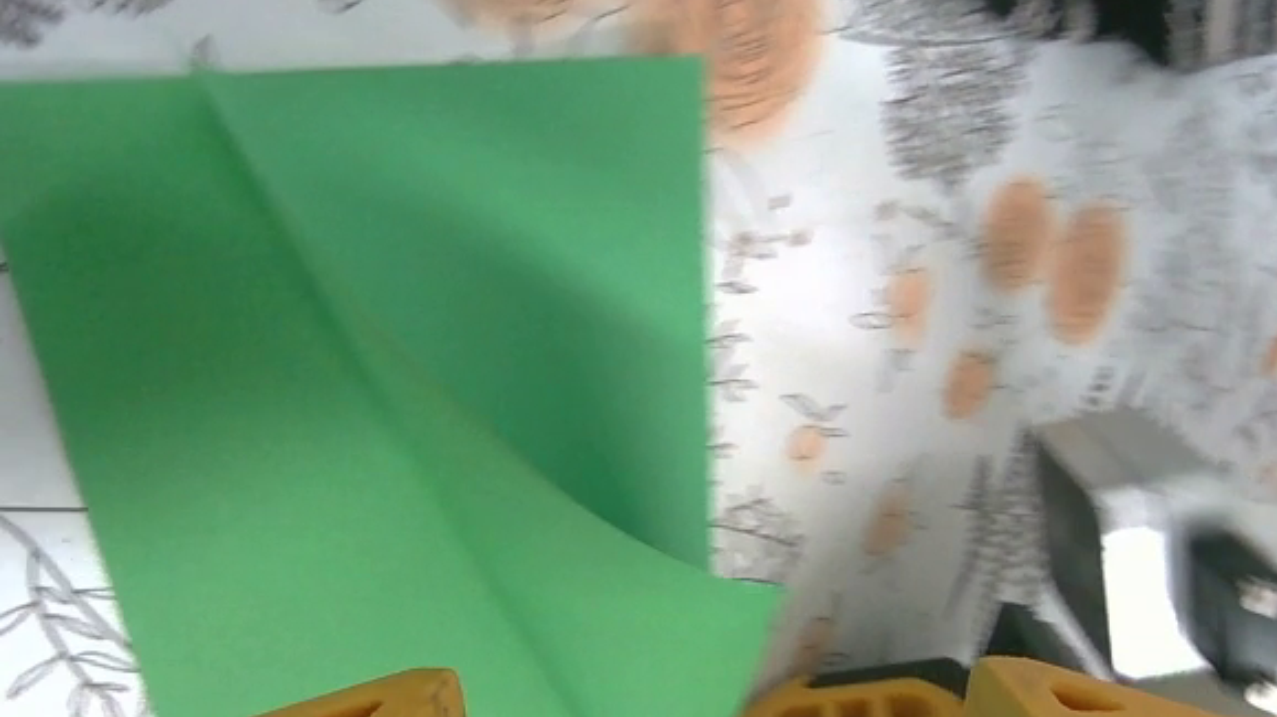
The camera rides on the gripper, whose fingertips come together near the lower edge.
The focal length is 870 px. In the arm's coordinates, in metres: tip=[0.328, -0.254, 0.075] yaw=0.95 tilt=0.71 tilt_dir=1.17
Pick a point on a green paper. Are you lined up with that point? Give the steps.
Green paper: at (369, 323)
Going straight down, the gripper lands at: (462, 513)
Gap right in the image ≈ -0.011 m
Gap up in the image ≈ 0.034 m
Image right, in the arm's axes = (cos(yaw), sin(yaw)) = (cos(0.95), sin(0.95)) = (0.582, 0.813)
Image up, in the arm's axes = (-sin(yaw), cos(yaw)) = (-0.813, 0.582)
Move = gap right * image right + gap up * image up = -0.011 * (0.582, 0.813) + 0.034 * (-0.813, 0.582) = (-0.034, 0.011) m
New position = tip + move = (0.328, -0.254) + (-0.034, 0.011) = (0.294, -0.243) m
Length of the move = sqrt((-0.034)^2 + 0.011^2) = 0.036 m
Lined up (within 0.02 m)? 0.036 >= 0.02, so no
